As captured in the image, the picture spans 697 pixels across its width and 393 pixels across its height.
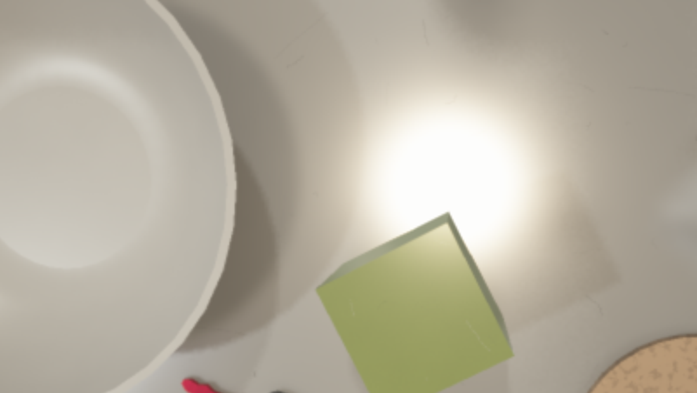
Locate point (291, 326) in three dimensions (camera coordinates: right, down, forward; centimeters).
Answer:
(-2.2, 5.2, 24.5)

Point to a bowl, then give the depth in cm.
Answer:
[33,176], 25.6 cm

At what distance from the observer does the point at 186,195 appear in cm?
24.0

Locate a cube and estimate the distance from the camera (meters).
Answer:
[416, 315], 0.188 meters

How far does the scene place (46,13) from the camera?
238 mm

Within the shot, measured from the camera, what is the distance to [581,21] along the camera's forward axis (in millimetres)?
217

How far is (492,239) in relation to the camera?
0.749 ft

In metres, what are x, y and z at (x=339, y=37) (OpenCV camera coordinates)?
(-0.003, -0.062, 0.234)

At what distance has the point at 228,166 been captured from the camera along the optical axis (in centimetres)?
20.3

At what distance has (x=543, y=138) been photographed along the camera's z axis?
222 mm

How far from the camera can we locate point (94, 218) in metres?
0.253

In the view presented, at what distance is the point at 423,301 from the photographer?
0.615ft
